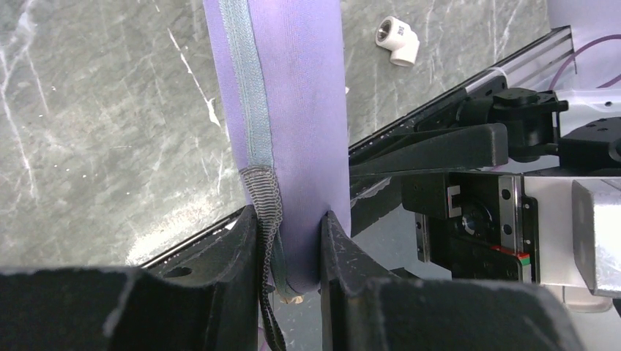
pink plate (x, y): Not in view.
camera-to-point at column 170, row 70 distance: 0.342 m.
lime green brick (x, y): No lime green brick visible.
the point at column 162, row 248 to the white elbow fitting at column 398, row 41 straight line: 0.390 m.
